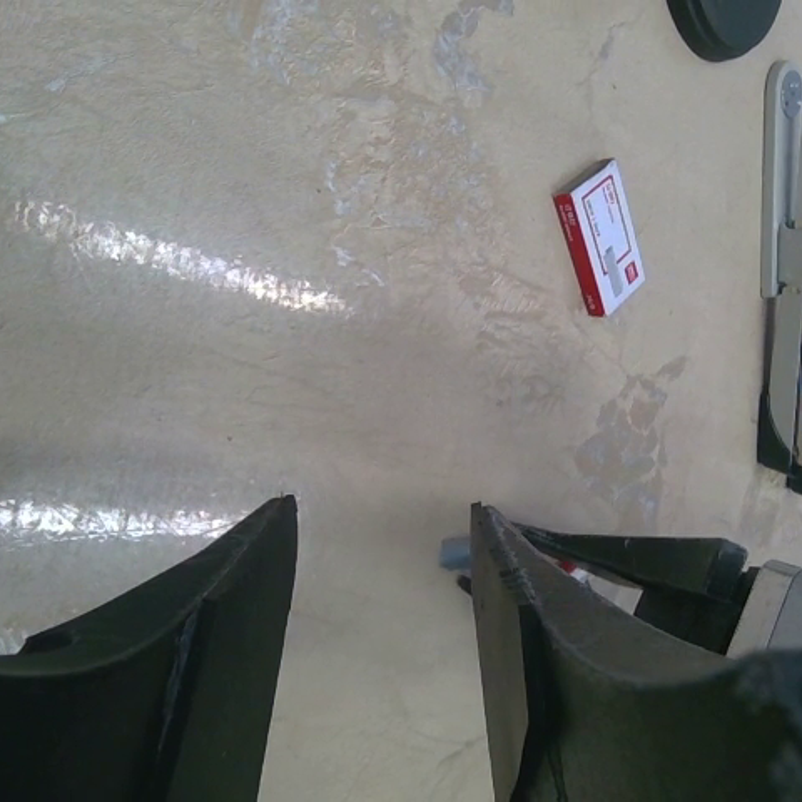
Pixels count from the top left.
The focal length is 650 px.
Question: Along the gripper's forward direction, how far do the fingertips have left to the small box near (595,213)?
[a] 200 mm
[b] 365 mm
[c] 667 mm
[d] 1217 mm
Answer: [a] 200 mm

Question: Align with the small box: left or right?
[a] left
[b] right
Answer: [b] right

